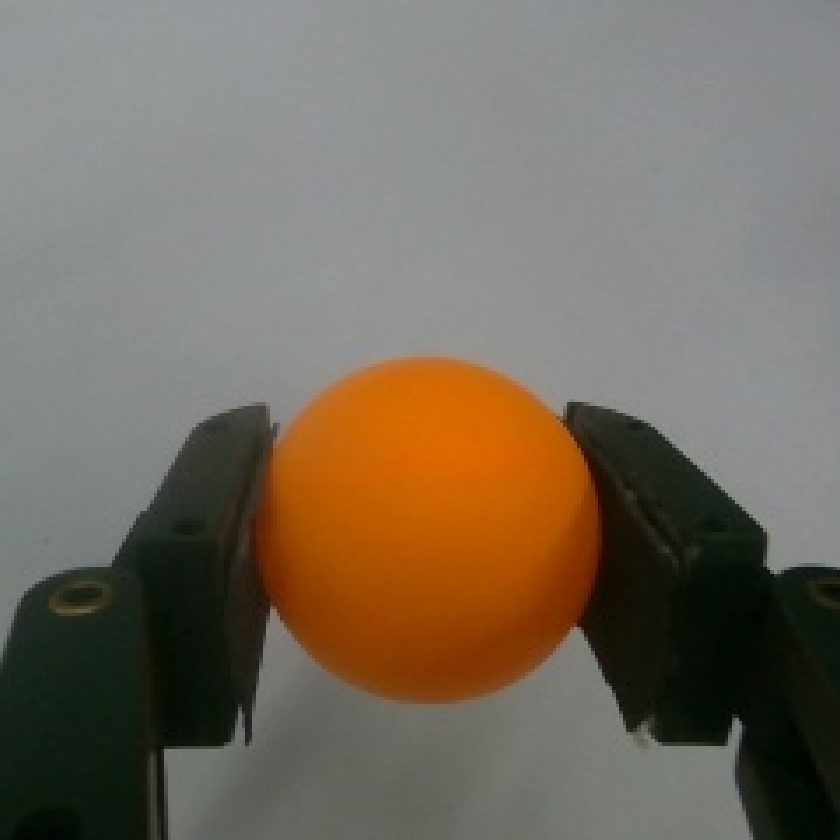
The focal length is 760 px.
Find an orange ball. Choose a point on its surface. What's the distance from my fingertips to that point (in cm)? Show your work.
Where the fingertips would meet: pixel (408, 470), depth ~ 11.4 cm
Orange ball: pixel (428, 523), depth ~ 6.8 cm
Forward = object depth - fingertip depth = 6.8 - 11.4 = -4.6 cm
Right of the fingertips ~ -0.2 cm
Down from the fingertips ~ 0.2 cm
Distance = sqrt(forward**2 + right**2 + down**2) = sqrt((-4.6)**2 + (-0.2)**2 + 0.2**2) = 4.6 cm
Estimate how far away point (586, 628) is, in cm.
8.1
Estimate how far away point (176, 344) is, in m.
0.18
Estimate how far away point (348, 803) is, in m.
0.14
